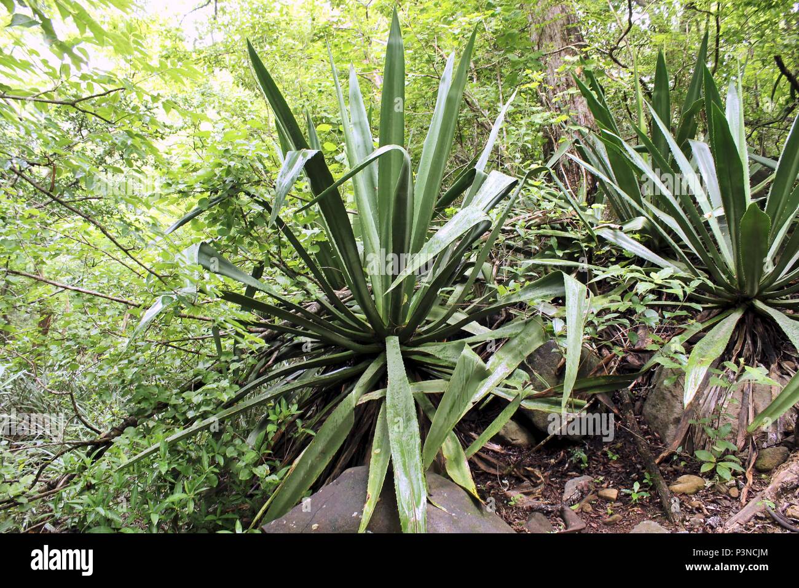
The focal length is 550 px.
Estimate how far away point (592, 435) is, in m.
2.180
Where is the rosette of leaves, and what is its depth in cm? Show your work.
Location: (391, 302)
Endpoints: (362, 529), (394, 13)
Apparent size = √((394 - 362)² + (529 - 13)²) = 517 px
Real size ≈ 190.7 cm
Depth = focal length × real size / apparent size = 550 × 190.7 / 517 = 202.9 cm
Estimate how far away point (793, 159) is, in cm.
216.6
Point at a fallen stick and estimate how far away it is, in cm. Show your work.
Location: (649, 462)
Endpoints: (619, 391), (676, 524)
Apparent size = √((676 - 619)² + (524 - 391)²) = 145 px
Real size ≈ 50.2 cm
Depth = focal length × real size / apparent size = 550 × 50.2 / 145 = 190.4 cm
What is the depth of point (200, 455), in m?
1.833
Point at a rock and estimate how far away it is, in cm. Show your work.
Location: (383, 518)
Endpoints: (263, 526), (511, 528)
Apparent size = √((511 - 263)² + (528 - 526)²) = 248 px
Real size ≈ 73.4 cm
Depth = focal length × real size / apparent size = 550 × 73.4 / 248 = 162.8 cm
